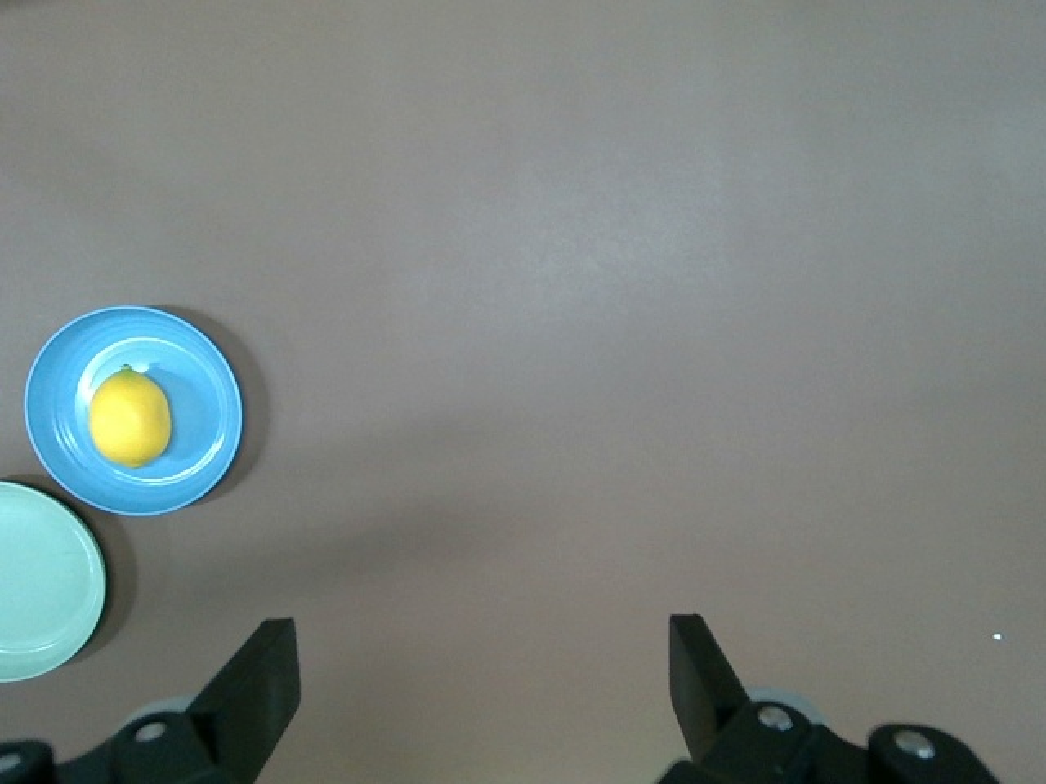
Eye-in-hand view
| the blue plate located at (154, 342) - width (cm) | 19.6 |
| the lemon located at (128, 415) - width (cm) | 7.6 |
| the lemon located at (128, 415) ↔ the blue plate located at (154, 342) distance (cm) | 8.3 |
